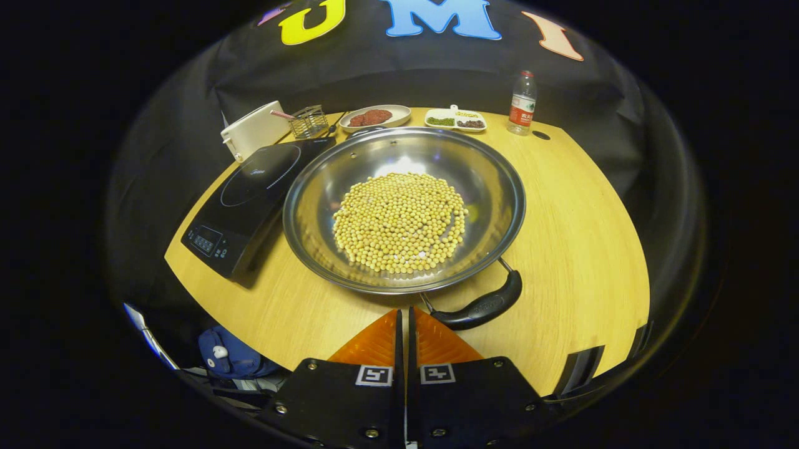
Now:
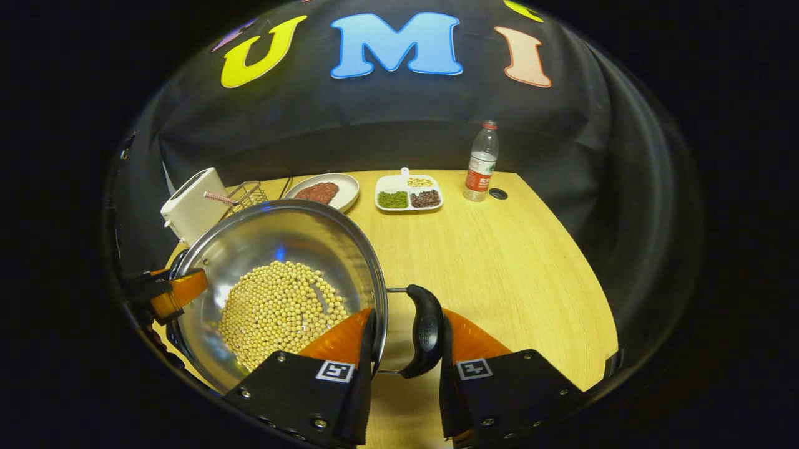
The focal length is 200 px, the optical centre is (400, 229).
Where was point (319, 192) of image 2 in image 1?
[375, 115]
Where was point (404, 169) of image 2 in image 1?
[453, 106]
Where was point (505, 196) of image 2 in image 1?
[548, 138]
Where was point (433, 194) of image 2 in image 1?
[478, 122]
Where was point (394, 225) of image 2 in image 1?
hidden
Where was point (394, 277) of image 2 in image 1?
hidden
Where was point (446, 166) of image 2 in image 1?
[492, 111]
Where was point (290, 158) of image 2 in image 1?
[349, 96]
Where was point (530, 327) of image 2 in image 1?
[565, 239]
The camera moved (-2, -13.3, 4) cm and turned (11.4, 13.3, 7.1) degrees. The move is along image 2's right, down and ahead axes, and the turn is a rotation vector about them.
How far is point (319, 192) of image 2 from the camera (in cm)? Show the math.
In image 1: (375, 115)
Lens distortion: too large to triangulate
Depth ≈ 47.4 cm
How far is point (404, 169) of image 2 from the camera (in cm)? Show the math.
In image 1: (453, 106)
Lens distortion: too large to triangulate
Depth ≈ 56.4 cm
